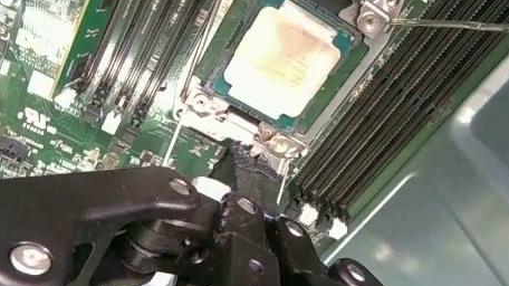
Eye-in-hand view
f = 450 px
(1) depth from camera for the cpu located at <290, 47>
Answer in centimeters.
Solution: Its depth is about 19.8 centimeters.
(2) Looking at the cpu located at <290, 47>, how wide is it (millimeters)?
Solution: Roughly 44 millimeters.
